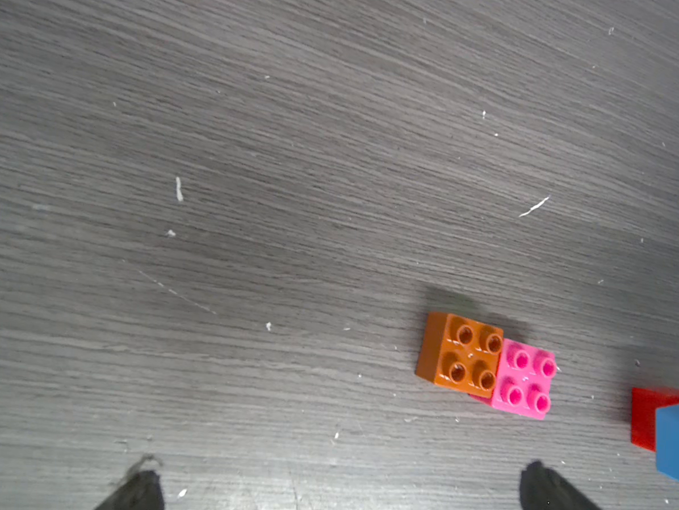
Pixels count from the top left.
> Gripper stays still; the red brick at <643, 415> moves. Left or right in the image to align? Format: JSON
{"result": "left"}
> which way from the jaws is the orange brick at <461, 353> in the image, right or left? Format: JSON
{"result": "right"}
